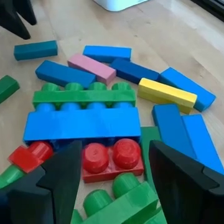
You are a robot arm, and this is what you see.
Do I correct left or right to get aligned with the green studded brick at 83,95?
It's left for the green studded brick at 83,95.

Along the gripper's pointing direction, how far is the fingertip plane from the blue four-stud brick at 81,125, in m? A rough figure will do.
The blue four-stud brick at 81,125: 0.11m.

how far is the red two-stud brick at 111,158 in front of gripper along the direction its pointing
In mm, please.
Around 83mm forward.

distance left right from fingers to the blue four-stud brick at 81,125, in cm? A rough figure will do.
Roughly 3cm left for the blue four-stud brick at 81,125.

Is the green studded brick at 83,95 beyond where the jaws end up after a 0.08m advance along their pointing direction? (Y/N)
Y

